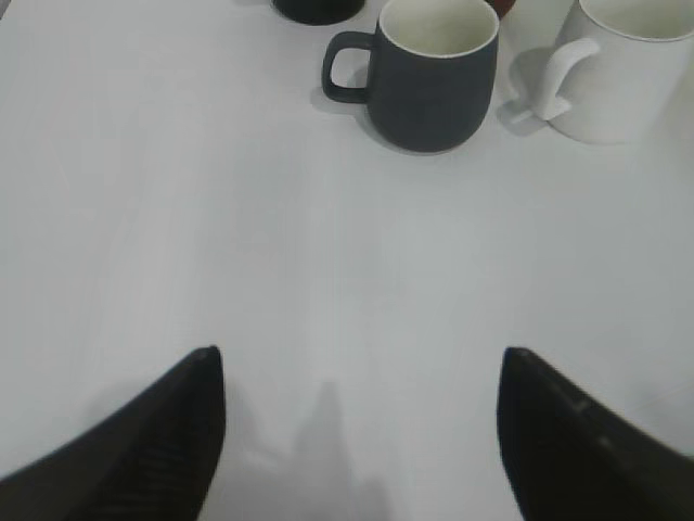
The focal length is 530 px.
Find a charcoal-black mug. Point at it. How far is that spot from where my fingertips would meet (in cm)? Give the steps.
Where the fingertips would meet: pixel (359, 399), depth ≈ 12.0 cm
Charcoal-black mug: pixel (425, 94), depth ≈ 33.5 cm
Ahead = object depth − fingertip depth = 33.5 − 12.0 = 21.5 cm
Right of the fingertips ≈ 4.6 cm
Down from the fingertips ≈ -12.7 cm
Total distance = √(ahead² + right² + down²) = √(21.5² + 4.6² + (-12.7)²) = 25.4 cm
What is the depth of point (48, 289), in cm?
32.1
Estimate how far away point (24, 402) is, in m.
0.281
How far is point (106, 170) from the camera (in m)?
0.376
